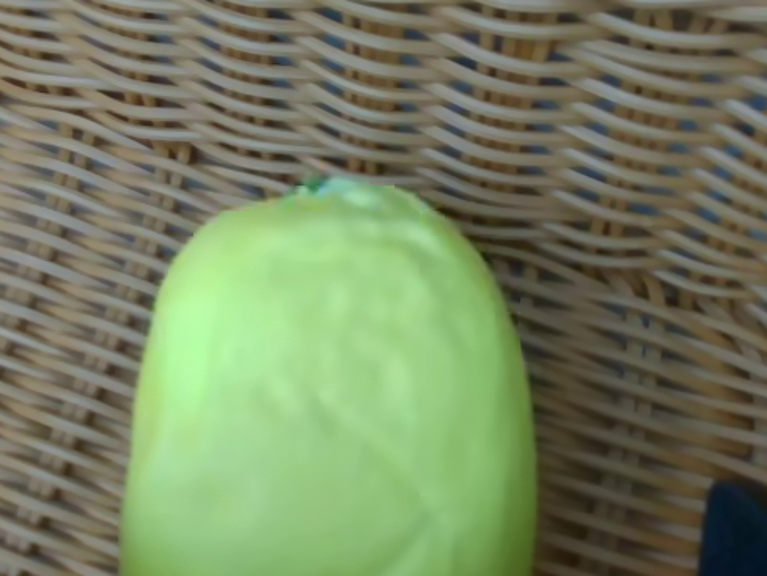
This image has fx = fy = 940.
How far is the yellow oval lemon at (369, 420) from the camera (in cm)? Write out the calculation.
Physical size ≈ 5.6 cm
Edges: (134, 420), (532, 420)
Apparent size = 532 − 134 = 398 px
Depth = focal length × physical size / apparent size = 940 × 5.6 / 398 = 13.2 cm
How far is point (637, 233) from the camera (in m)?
0.177
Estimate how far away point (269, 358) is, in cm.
13.0
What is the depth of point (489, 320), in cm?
13.6
